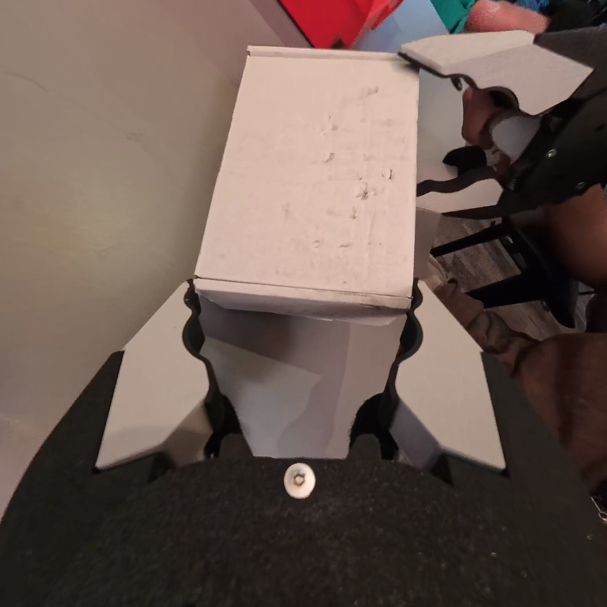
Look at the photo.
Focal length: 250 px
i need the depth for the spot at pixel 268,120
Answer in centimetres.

14.6 cm.

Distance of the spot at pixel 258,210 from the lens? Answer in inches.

5.1 in.

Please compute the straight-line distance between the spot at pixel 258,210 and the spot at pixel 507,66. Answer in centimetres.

15.5 cm.

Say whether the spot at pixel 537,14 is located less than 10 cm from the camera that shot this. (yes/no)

No.

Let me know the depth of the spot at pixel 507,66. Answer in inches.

5.4 in.

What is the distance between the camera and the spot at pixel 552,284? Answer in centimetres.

36.2 cm.

